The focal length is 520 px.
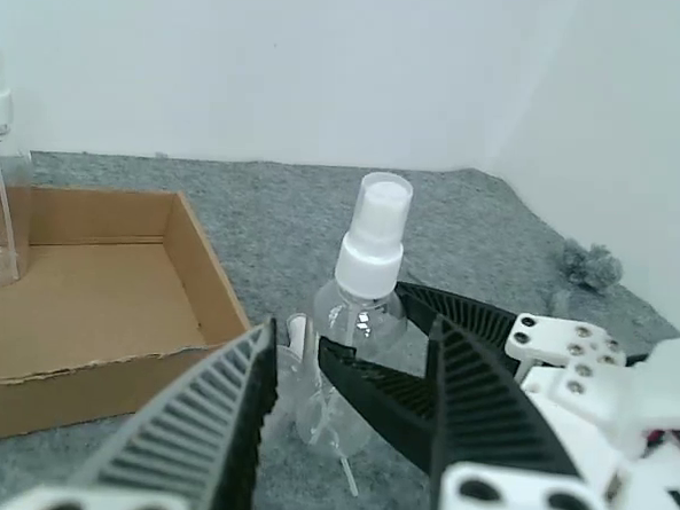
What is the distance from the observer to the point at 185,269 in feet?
1.259

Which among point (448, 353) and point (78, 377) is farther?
point (78, 377)

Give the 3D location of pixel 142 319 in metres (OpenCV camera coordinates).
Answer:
(-0.134, 0.043, 0.350)

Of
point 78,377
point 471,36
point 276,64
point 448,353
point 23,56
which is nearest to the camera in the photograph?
point 448,353

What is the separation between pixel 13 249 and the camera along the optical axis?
33.7 cm

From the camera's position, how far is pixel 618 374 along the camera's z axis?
6.47 inches

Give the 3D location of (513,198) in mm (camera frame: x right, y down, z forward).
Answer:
(250, -81, 749)

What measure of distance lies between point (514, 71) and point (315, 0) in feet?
1.088

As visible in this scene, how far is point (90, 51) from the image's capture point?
443 mm

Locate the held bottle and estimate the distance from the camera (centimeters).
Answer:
(367,306), 20.6 centimeters

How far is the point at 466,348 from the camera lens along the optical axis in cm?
11.0

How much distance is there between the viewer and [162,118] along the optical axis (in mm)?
514

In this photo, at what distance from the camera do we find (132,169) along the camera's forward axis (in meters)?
0.488

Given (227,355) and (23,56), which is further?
(23,56)

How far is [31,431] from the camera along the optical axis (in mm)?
274

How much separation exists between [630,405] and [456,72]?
23.02 inches

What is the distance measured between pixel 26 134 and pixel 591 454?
498 mm

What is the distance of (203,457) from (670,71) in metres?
0.679

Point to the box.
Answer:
(198,272)
